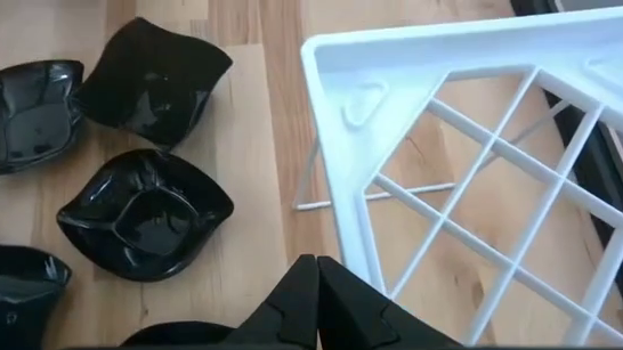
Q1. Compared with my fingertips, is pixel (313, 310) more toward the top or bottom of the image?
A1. Bottom.

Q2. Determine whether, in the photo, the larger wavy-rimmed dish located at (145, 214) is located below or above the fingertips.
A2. Above.

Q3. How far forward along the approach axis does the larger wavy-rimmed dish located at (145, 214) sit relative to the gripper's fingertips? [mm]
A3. Roughly 128 mm.

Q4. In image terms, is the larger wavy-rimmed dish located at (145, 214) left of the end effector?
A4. Yep.

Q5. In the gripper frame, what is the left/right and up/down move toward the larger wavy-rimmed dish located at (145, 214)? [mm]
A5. 98 mm to the left and 34 mm down.

